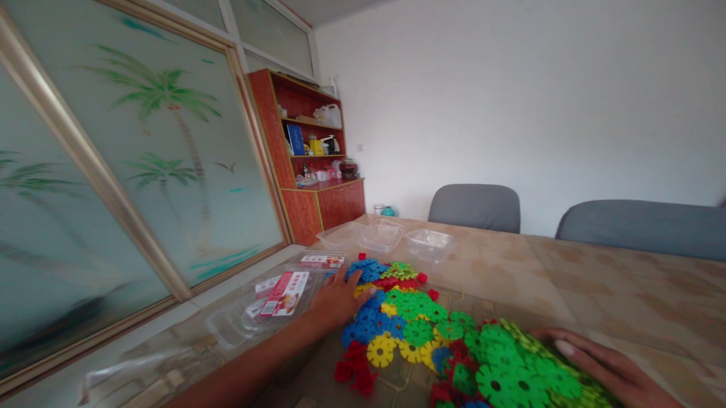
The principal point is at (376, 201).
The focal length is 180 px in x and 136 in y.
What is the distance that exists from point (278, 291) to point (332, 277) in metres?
0.116

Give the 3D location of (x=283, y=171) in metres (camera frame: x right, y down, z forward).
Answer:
(-0.748, -0.324, 1.430)

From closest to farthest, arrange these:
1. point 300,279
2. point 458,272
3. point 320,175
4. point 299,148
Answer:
point 300,279, point 458,272, point 299,148, point 320,175

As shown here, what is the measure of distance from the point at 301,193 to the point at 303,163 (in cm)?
44.1

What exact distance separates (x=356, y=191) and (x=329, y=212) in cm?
46.1

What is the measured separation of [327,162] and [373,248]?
1.732m

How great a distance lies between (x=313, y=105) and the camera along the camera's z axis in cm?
167.3

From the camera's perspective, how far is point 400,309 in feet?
1.072

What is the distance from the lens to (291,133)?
1401 mm

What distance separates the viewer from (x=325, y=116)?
1.696m

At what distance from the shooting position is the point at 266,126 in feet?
4.329

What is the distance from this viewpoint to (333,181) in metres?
2.031

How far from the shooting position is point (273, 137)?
1327 millimetres

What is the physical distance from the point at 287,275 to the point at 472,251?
0.512m

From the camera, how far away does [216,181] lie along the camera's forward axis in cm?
117.5

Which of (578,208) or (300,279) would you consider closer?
(300,279)

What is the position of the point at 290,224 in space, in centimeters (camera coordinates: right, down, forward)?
(-81.4, 28.9, 168.9)

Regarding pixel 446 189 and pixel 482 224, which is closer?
pixel 482 224

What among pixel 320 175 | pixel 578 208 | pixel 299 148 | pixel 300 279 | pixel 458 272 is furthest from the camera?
pixel 320 175

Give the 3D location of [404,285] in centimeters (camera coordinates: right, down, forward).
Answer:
(6.0, 24.3, 39.0)

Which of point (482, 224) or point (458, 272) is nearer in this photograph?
point (458, 272)

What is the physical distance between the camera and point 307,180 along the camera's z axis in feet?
5.462

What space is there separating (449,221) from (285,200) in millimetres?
1362
